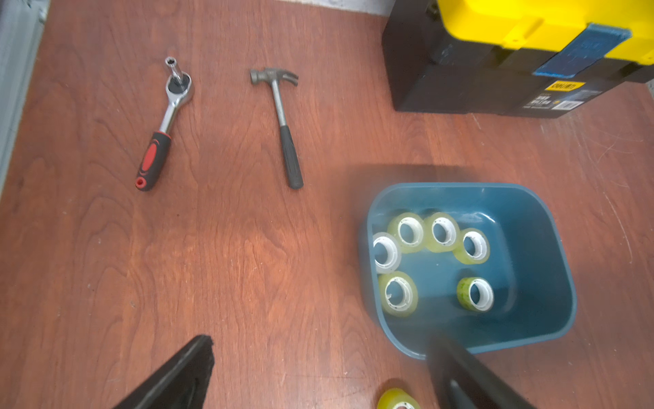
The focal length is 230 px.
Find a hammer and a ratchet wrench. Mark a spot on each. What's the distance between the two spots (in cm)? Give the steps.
Hammer: pixel (271, 75), depth ≈ 32.1 cm
Ratchet wrench: pixel (180, 84), depth ≈ 29.2 cm
Difference in the image plane ≈ 11.2 cm
Depth difference = 32.1 - 29.2 = 2.9 cm
Distance = sqrt(difference in the image plane^2 + depth difference^2) = sqrt(11.2^2 + 2.9^2) = 11.6 cm
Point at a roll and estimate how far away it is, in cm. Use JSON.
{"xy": [405, 307], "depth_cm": 27.5}
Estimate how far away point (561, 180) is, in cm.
39.6
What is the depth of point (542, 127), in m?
0.419
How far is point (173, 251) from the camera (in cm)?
25.7
